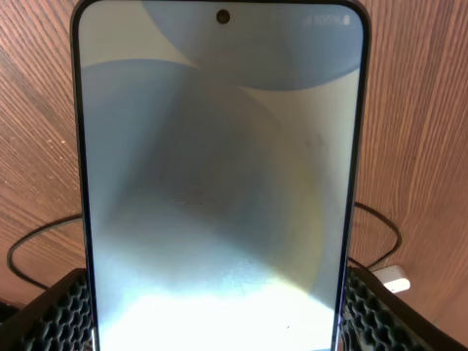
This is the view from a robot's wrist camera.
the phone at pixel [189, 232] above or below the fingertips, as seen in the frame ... above
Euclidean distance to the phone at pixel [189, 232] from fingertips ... 2.3 centimeters
